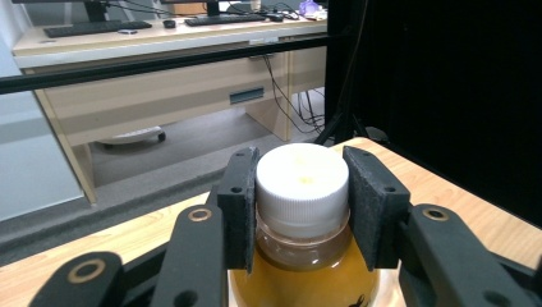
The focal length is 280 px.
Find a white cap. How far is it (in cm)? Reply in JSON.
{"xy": [302, 170], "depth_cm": 9.0}
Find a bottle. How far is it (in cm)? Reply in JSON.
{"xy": [309, 271], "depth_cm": 8.4}
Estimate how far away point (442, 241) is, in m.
0.058
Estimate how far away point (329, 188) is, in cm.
8.2
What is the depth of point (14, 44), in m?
1.060
